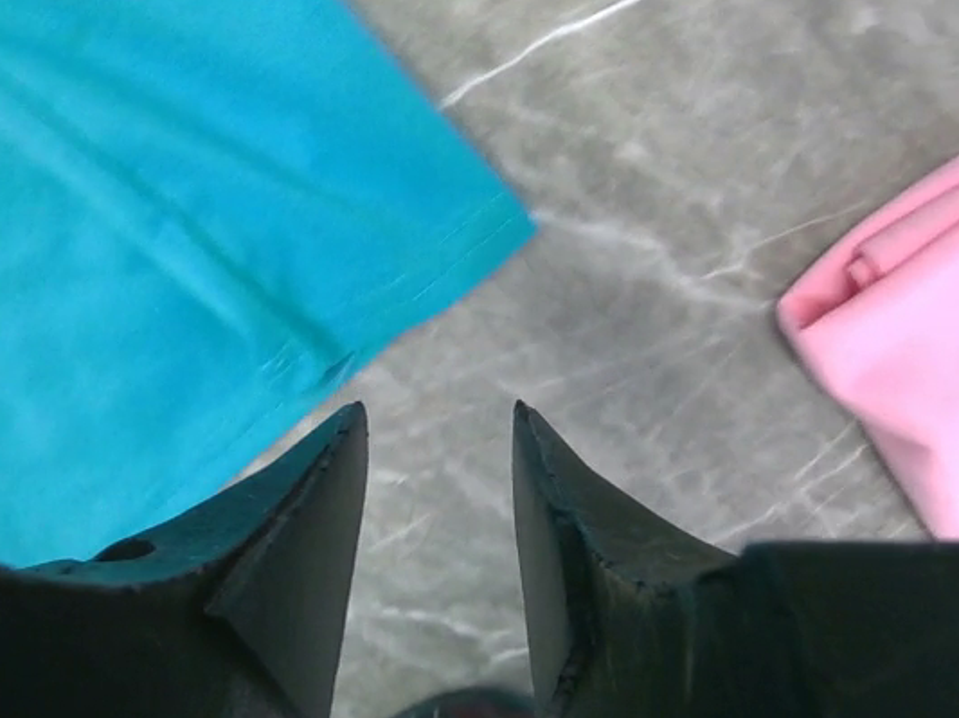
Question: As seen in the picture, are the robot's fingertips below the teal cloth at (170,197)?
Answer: yes

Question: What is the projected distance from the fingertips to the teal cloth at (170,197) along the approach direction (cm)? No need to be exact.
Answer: approx. 8 cm

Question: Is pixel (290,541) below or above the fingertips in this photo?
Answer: below

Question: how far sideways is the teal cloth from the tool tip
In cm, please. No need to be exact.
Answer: left 8 cm

